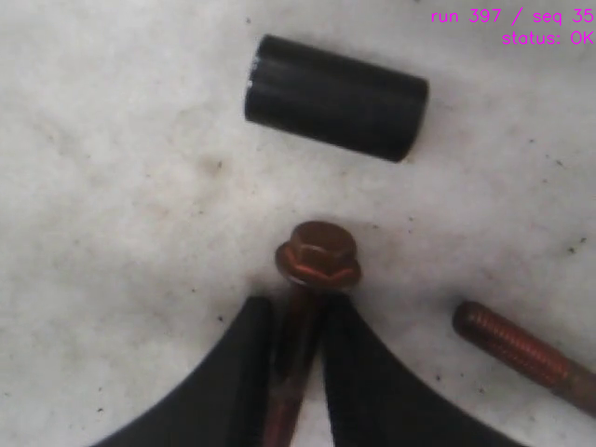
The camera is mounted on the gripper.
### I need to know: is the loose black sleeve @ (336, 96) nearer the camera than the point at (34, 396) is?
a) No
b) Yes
b

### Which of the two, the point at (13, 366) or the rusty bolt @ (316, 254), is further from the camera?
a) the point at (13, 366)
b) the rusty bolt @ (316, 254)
a

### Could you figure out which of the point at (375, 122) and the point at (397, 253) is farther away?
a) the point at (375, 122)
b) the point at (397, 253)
b

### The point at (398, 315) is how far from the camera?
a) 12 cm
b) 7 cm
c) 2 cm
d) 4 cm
a

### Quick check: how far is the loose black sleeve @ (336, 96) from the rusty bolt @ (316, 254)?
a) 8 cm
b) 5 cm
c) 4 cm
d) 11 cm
c

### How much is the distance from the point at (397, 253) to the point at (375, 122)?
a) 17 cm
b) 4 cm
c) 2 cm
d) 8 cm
b

